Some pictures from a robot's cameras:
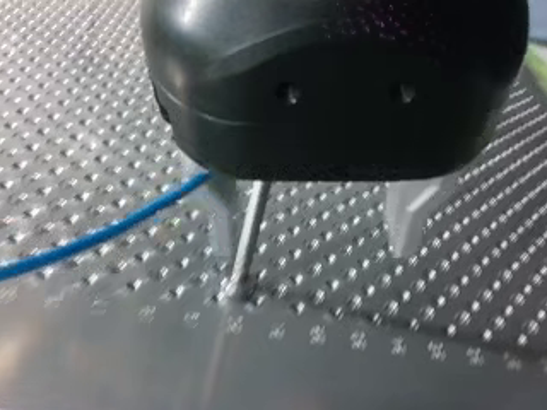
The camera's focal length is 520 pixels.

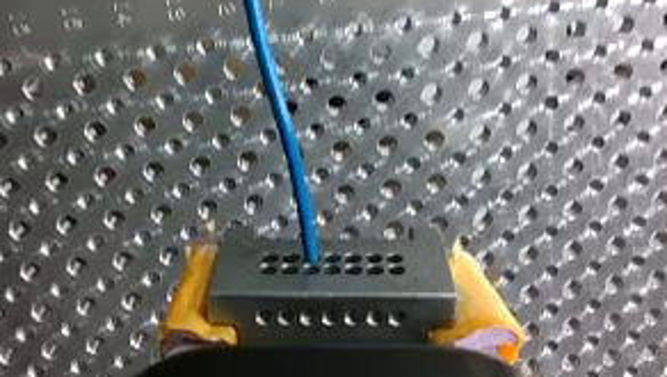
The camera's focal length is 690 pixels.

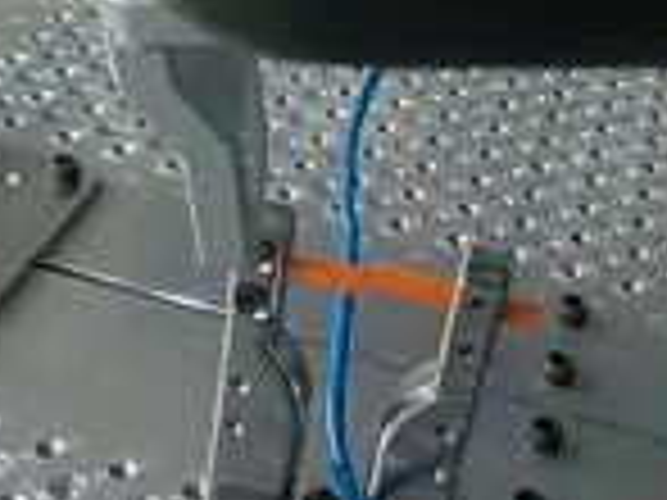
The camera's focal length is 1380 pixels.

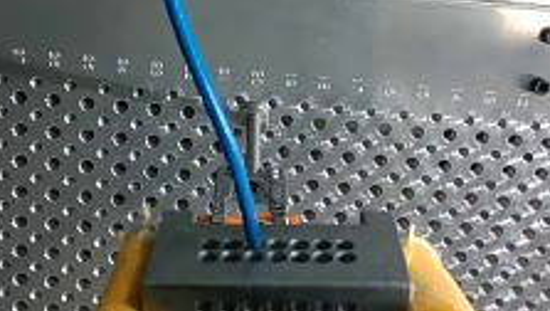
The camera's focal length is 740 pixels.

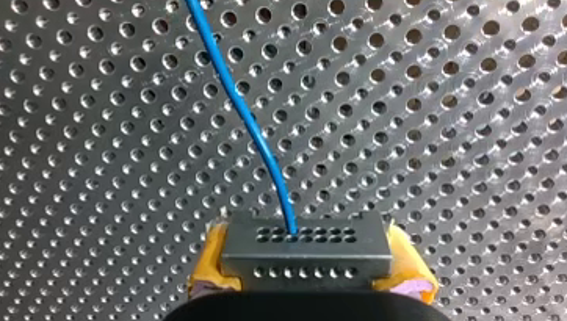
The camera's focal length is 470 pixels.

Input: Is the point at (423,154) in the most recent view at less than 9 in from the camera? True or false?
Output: False.
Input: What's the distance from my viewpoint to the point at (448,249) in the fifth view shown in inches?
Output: 12.8
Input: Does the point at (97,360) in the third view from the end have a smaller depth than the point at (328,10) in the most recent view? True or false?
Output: False.
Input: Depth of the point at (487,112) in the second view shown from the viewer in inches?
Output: 11.5
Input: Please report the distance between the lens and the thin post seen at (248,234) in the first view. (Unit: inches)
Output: 9.3
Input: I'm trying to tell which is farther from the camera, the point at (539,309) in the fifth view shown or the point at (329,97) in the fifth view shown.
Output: point at (539,309) in the fifth view shown
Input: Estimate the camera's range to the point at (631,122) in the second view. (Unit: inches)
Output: 11.7
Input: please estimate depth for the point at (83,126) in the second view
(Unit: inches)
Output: 11.0
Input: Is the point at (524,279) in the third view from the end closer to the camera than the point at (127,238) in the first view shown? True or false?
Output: False.
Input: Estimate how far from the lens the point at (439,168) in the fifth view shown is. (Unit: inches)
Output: 11.6
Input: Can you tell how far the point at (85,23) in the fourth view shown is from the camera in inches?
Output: 16.8
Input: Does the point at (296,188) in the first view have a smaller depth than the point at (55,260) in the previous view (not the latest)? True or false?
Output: True.
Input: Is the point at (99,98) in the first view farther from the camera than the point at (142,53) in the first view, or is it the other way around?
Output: point at (142,53) in the first view
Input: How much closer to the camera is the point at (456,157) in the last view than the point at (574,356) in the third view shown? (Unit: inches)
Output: 5.0
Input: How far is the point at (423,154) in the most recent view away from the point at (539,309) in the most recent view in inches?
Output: 6.4
